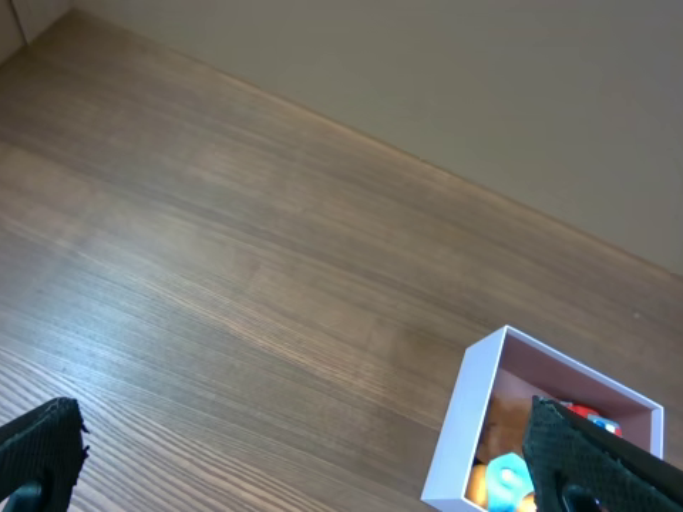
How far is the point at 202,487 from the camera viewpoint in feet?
1.472

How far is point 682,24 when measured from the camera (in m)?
0.499

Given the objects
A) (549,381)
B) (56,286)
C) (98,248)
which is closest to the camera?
(56,286)

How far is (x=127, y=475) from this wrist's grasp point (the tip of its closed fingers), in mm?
436

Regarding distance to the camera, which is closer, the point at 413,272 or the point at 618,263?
the point at 413,272

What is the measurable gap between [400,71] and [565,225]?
358 millimetres

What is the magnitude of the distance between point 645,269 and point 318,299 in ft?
1.737

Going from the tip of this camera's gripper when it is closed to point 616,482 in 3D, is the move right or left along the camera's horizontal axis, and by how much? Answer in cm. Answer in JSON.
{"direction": "right", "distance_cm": 4.9}

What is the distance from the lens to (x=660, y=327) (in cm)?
69.9

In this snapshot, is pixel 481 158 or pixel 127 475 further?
pixel 481 158

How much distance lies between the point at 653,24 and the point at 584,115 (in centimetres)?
12.1

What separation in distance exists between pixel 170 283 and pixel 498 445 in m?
0.408

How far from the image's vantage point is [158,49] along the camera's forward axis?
0.723 meters

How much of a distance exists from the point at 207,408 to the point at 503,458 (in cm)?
31.1

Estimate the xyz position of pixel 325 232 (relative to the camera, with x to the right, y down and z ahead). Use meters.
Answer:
(-0.024, -0.032, 0.632)

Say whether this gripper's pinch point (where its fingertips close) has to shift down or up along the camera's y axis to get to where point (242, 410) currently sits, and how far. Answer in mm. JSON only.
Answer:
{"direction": "down", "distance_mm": 134}

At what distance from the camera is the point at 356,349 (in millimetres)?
561

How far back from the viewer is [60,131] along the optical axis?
0.604 metres

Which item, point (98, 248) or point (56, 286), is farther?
point (98, 248)

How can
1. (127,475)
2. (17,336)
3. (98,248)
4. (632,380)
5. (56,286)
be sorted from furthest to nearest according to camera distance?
(632,380), (98,248), (56,286), (17,336), (127,475)

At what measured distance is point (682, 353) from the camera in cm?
68.5

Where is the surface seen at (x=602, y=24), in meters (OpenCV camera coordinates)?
(0.282, -0.251, 0.519)

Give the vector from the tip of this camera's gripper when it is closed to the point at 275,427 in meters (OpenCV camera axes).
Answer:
(-0.064, 0.151, 0.400)

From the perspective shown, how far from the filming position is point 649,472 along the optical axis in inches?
2.63

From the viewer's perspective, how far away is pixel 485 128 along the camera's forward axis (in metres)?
0.669

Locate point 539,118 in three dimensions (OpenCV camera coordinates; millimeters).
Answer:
(261, -182, 629)

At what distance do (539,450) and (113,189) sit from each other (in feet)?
1.989
